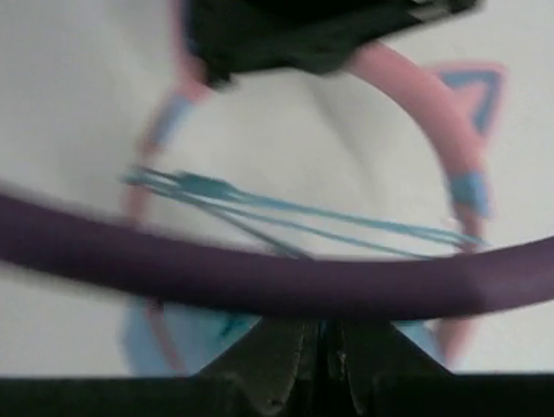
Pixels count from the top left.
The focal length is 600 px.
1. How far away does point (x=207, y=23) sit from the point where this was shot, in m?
0.204m.
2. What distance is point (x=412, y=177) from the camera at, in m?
0.463m.
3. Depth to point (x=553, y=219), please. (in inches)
18.6in.
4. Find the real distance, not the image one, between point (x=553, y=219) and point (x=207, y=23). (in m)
0.372m.
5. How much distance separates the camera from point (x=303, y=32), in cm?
18.3cm.
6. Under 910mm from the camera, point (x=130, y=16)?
Yes.
